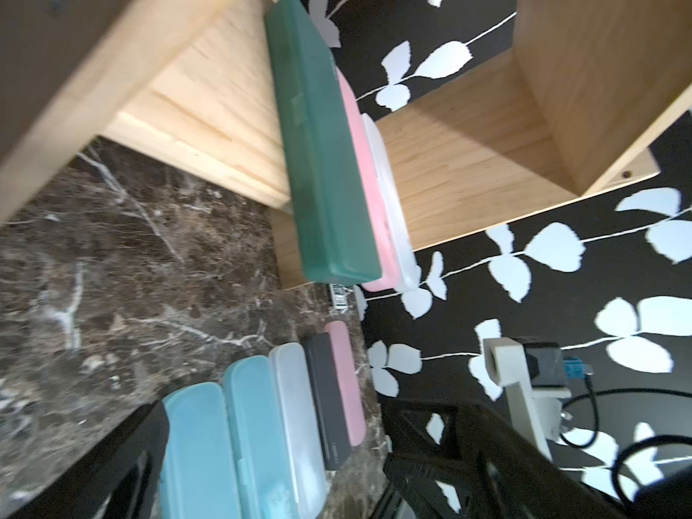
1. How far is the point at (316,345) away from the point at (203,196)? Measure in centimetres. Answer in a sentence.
The direct distance between the point at (316,345) and the point at (203,196) works out to 29.6 centimetres.
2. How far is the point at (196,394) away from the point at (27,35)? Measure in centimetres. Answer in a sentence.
The direct distance between the point at (196,394) and the point at (27,35) works out to 29.5 centimetres.
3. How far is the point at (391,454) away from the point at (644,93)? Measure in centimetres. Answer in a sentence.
The direct distance between the point at (391,454) and the point at (644,93) works out to 27.0 centimetres.
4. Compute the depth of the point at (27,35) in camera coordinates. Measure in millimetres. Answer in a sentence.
Seen from the camera, the point at (27,35) lies at a depth of 93 millimetres.
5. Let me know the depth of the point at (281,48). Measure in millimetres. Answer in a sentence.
Relative to the camera, the point at (281,48) sits at a depth of 191 millimetres.
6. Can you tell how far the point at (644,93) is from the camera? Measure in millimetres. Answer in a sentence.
The depth of the point at (644,93) is 194 millimetres.
